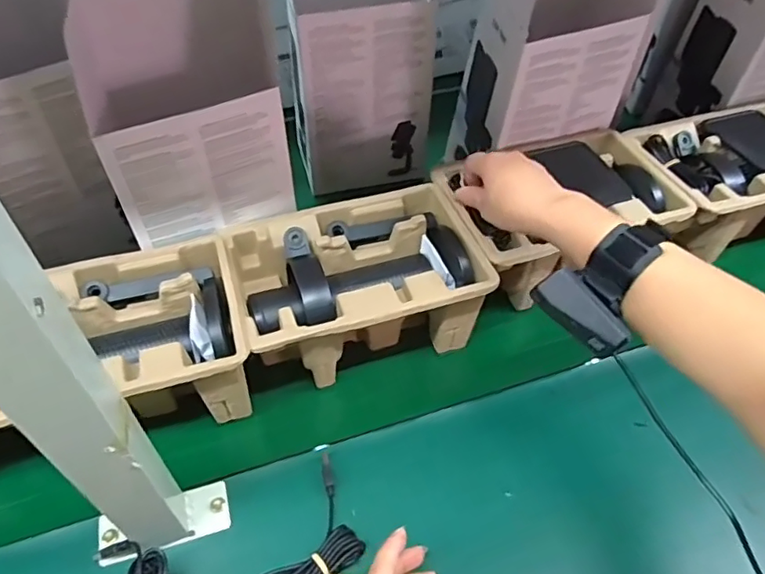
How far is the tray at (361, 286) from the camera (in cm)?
54.0
